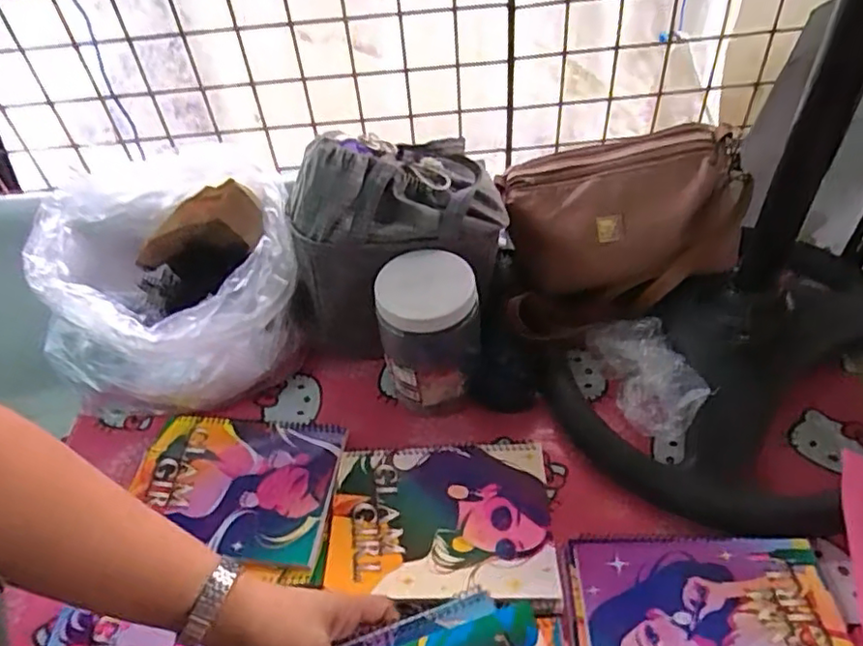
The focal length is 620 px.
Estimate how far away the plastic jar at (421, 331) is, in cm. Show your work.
Edge pixels: (419, 250), (443, 412)
Actual size ≈ 16.8 cm
Apparent size = √((443 - 419)² + (412 - 250)²) = 164 px
Distance from the camera = focal length × actual size / apparent size = 620 × 16.8 / 164 = 63.5 cm
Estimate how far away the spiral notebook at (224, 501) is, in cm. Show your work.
Edge pixels: (127, 487), (333, 487)
Actual size ≈ 20.2 cm
Apparent size = 333 - 127 = 206 px
Distance from the camera = focal length × actual size / apparent size = 620 × 20.2 / 206 = 60.8 cm
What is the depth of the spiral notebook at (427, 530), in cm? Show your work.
Edge pixels: (329, 521), (550, 521)
Actual size ≈ 20.2 cm
Apparent size = 550 - 329 = 221 px
Distance from the camera = focal length × actual size / apparent size = 620 × 20.2 / 221 = 56.7 cm
